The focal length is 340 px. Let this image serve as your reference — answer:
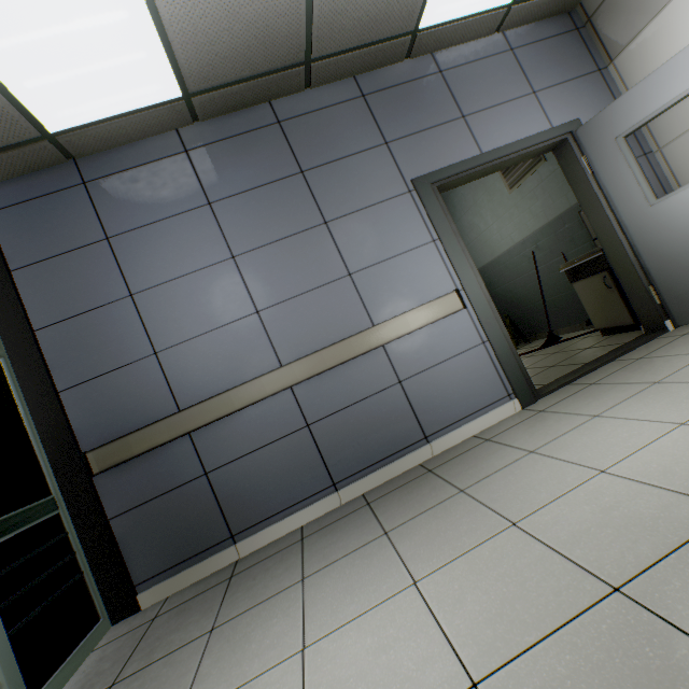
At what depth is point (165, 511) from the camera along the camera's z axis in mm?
2471

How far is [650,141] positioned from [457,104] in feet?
6.58

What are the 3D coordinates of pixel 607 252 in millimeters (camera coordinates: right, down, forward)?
(2601, -910, 3404)

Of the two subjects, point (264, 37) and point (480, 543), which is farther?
point (264, 37)

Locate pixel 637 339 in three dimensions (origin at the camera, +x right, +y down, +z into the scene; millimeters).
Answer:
(2776, -46, 3260)

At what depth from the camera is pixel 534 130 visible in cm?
329

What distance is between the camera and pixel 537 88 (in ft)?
11.0

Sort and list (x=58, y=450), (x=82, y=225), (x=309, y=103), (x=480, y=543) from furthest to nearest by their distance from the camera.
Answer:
(x=309, y=103), (x=82, y=225), (x=58, y=450), (x=480, y=543)

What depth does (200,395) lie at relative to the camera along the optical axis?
102 inches

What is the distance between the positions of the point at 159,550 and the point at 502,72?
5.04 metres

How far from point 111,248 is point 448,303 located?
271cm

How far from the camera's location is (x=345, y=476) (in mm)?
2660

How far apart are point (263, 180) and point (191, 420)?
2.01 metres

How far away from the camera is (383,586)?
1.49 metres

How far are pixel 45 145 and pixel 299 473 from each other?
304cm

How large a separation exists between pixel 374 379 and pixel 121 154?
2.71m

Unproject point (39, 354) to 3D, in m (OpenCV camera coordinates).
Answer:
(-2.19, 0.07, 2.47)

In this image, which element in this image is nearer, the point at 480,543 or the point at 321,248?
the point at 480,543

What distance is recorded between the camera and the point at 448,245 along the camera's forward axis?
9.80ft

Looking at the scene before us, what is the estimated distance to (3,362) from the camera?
7.89ft

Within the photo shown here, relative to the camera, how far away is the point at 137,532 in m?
2.43

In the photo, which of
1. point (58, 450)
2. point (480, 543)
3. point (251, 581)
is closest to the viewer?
point (480, 543)
